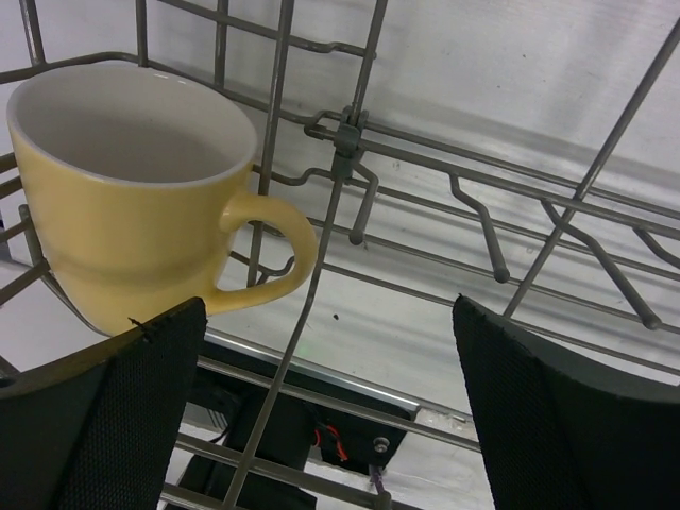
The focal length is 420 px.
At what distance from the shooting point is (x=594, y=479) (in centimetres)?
7.0

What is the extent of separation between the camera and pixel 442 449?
33.3 centimetres

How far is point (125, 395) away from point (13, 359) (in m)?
0.403

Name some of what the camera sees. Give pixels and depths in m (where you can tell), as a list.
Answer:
- yellow mug (138, 191): 0.125 m
- rack wire (281, 374)

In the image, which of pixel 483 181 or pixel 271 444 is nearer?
pixel 483 181

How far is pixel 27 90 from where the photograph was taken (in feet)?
0.459

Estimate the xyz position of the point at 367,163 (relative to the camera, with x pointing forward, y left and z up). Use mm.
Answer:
(226, -11, 52)

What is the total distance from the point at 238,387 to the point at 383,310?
0.143 m

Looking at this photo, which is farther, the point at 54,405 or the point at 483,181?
the point at 483,181

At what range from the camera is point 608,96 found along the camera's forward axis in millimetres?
185

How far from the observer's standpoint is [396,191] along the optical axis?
211mm

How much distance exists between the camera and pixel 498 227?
22.7cm

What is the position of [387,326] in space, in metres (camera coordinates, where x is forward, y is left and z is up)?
(0.281, -0.027, -0.046)

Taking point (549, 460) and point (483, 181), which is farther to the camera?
point (483, 181)

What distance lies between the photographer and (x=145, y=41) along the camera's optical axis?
0.190 metres

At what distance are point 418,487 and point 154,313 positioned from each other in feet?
0.990

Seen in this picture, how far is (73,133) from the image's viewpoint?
15.8 cm

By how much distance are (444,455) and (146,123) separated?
1.041ft
